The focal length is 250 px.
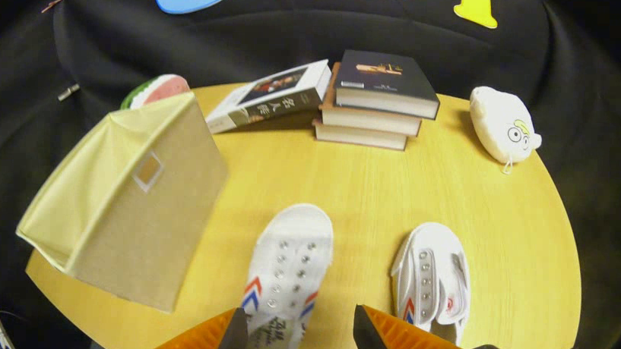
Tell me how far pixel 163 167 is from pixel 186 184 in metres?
0.054

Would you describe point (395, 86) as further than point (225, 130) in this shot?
No

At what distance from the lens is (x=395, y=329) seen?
9.5cm

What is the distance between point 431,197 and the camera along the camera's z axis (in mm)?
351

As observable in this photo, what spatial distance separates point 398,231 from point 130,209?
0.319 m

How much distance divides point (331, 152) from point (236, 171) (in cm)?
16.9

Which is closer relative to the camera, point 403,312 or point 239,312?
point 239,312

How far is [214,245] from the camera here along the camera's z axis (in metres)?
0.313

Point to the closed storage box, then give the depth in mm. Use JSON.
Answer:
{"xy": [130, 202], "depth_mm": 192}

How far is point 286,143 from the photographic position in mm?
465

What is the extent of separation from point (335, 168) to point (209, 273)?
266 millimetres

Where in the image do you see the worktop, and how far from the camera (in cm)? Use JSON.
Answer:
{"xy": [476, 232], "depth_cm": 29.7}

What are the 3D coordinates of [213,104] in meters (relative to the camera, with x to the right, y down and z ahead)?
(-0.264, -0.233, 0.634)

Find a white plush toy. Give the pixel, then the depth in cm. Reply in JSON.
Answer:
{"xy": [502, 124], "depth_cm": 36.0}

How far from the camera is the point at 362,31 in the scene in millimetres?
615

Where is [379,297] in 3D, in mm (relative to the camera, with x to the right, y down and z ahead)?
(82, 158, 245)

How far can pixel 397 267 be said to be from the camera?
242 mm

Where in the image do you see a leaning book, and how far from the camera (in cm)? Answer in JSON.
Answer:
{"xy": [270, 95], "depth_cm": 42.4}

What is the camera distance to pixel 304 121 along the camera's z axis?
1.693 ft

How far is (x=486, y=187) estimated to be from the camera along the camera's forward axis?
360 millimetres

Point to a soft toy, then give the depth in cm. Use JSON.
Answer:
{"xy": [158, 90], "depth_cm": 50.9}

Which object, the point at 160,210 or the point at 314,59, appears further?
the point at 314,59
